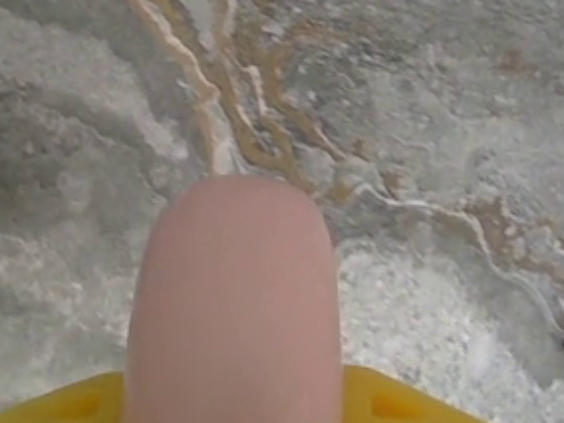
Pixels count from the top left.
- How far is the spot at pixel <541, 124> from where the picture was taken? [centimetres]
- about 21 centimeters
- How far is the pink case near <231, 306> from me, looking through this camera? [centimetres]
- about 7 centimeters
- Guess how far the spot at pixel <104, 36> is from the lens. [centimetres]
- about 12 centimeters
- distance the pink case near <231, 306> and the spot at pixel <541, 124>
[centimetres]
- about 16 centimeters
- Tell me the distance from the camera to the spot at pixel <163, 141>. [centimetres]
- about 13 centimeters
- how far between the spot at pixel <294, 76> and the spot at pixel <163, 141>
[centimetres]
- about 3 centimeters
